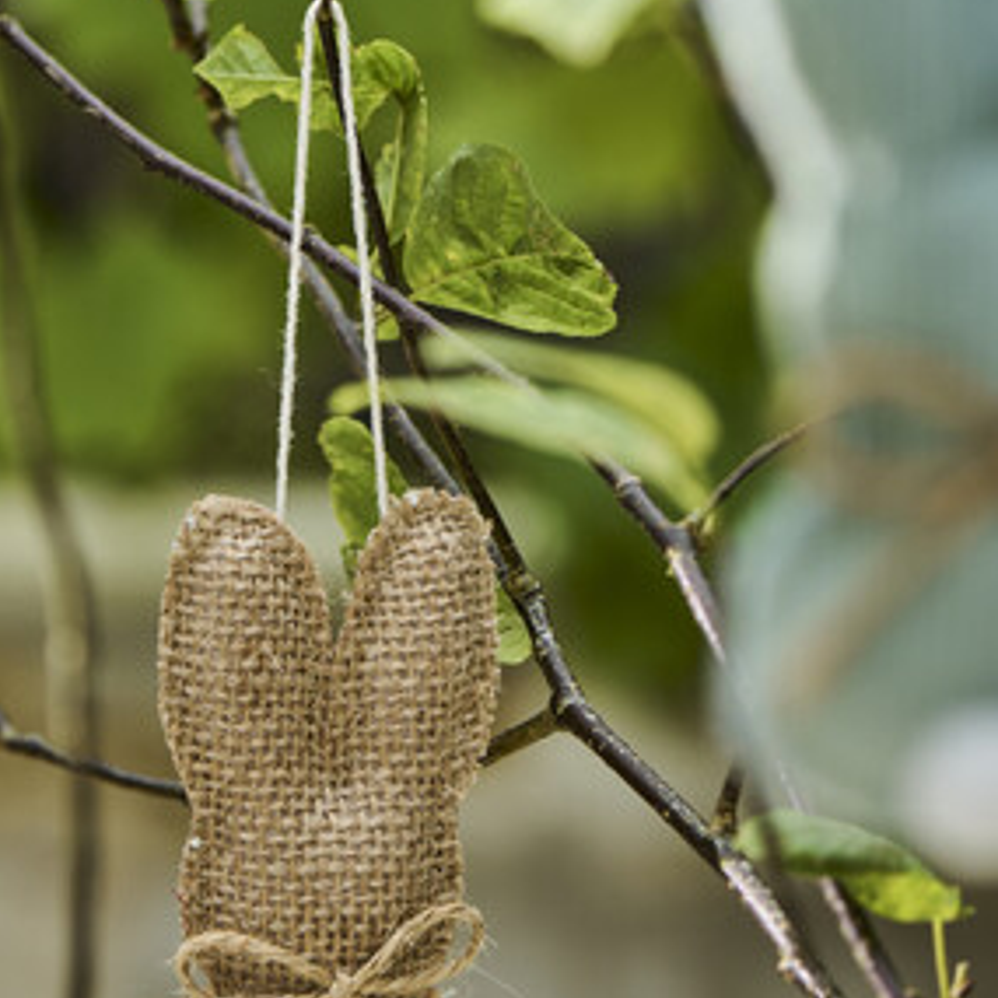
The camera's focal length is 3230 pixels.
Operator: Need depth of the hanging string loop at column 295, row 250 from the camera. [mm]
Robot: About 458 mm.
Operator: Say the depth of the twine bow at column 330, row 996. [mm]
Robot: About 463 mm.
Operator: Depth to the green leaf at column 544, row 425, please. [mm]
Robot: About 494 mm.
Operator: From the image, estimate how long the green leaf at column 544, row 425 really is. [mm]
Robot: About 57 mm.
